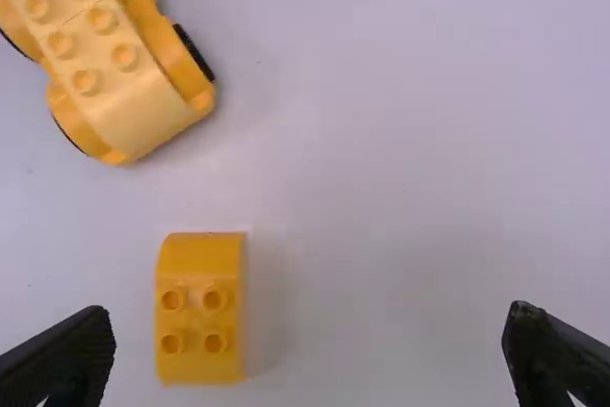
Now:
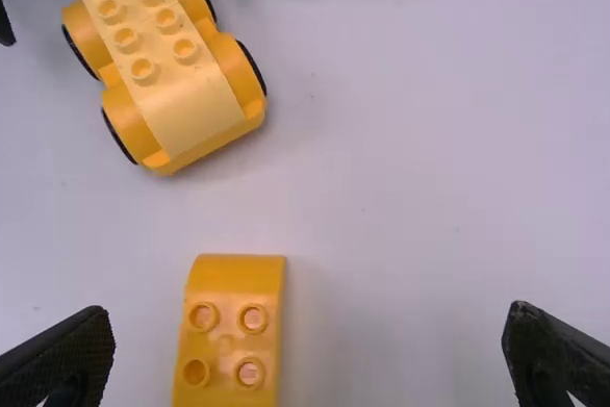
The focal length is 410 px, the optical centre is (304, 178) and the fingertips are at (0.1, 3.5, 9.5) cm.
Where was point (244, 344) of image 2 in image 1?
[210, 319]
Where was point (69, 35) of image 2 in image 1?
out of view
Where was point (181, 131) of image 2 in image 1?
[131, 135]
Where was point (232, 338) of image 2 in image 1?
[199, 315]
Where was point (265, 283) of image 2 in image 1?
[225, 267]
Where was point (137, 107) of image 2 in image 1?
[85, 116]
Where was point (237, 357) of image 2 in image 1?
[205, 329]
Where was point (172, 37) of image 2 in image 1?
[108, 39]
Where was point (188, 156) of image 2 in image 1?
[141, 152]
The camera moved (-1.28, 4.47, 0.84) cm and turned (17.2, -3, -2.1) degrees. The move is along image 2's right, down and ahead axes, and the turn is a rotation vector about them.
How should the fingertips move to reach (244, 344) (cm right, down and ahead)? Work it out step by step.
Match in image 1: (210, 319)
Lens distortion: small
Corrected for the turn = (210, 319) rotated by (-17.2, 3, 2.1) degrees = (210, 471)
Shift in y = 471 - 344 = 127 px
Pixels from centre = 471 - 178 = 293 px
Depth = (focal length * move down - pixels from centre * move ahead) / shift = (410 * 4.47 - 293 * 0.84) / 127 = (1832.7 - 246.12) / 127 = 1586.58 / 127 = 12.5 cm
Right of the camera = (x - centre x) * depth / focal length = (244 - 304) * 12.5 / 410 = -1.8 cm
Down from the camera = (y - centre y) * depth / focal length = (344 - 178) * 12.5 / 410 = 5.1 cm
Offset = (right, down, depth) - fingertips = (-1.8, 5.1, 12.5) - (0.1, 3.5, 9.5) = (-1.9, 1.6, 3.0) cm
Between the fingers? no
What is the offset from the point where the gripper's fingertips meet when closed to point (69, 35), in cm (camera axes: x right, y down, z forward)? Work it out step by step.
Match in image 1: out of view, so can't triangulate
Depth by eye ~ 16.4 cm
Right of the camera = (x - centre x) * depth / focal length = (69 - 304) * 16.4 / 410 = -9.4 cm
Down from the camera = (y - centre y) * depth / focal length = (35 - 178) * 16.4 / 410 = -5.7 cm
Offset = (right, down, depth) - fingertips = (-9.4, -5.7, 16.4) - (0.1, 3.5, 9.5) = (-9.5, -9.2, 6.9) cm
Between the fingers? no
